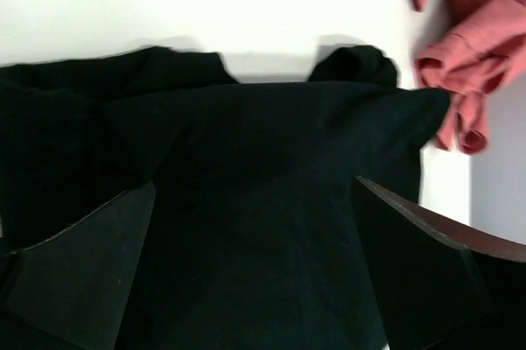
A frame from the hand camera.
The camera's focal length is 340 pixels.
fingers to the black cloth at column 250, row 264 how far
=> 48 mm
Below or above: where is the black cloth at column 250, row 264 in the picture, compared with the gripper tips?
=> below
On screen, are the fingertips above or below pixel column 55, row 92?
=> below
